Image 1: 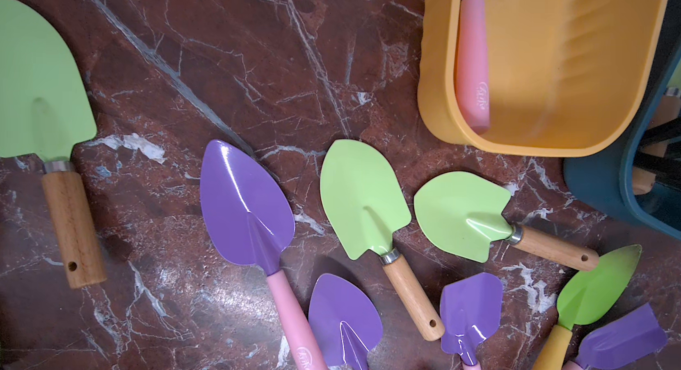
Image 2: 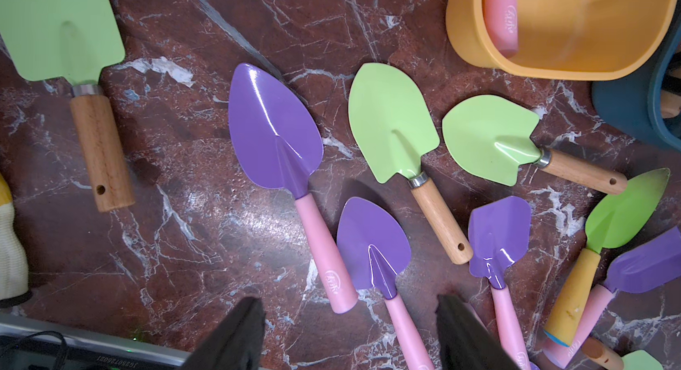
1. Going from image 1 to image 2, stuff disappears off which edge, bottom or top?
Top.
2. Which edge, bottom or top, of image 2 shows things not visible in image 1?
Bottom.
